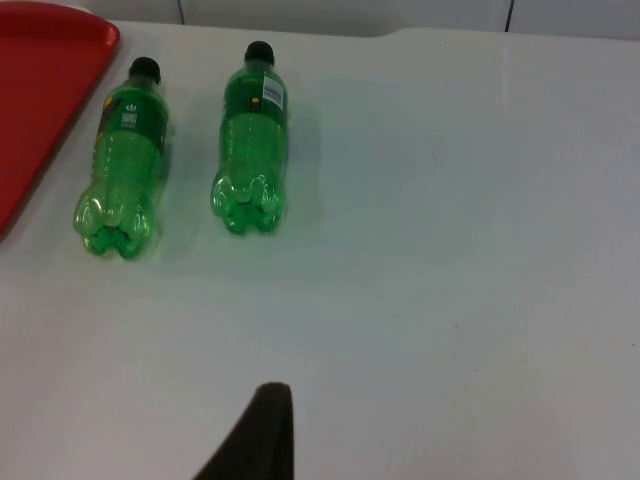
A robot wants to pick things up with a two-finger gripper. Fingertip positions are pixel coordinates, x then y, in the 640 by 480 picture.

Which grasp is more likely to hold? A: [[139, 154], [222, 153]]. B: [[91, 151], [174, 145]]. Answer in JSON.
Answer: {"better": "B", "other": "finger_hits_object"}

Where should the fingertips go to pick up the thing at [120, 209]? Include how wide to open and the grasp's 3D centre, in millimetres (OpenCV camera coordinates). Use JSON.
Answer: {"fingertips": [[93, 139], [176, 137]], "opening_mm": 75, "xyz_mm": [-168, -109, 561]}

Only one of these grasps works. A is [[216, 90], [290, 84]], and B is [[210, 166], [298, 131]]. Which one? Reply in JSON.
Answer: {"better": "B", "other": "slips"}

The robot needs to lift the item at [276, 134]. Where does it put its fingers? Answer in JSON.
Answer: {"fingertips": [[209, 145], [298, 145]]}

